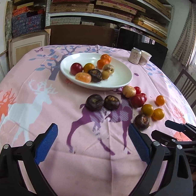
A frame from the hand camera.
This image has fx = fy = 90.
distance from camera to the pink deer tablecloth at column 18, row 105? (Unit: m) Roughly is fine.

0.17 m

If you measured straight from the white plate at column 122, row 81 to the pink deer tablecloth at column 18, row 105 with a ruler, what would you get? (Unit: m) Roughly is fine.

0.32 m

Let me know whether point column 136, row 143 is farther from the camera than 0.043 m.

yes

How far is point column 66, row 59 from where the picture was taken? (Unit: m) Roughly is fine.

0.31 m

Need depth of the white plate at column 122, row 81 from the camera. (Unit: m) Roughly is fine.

0.30 m

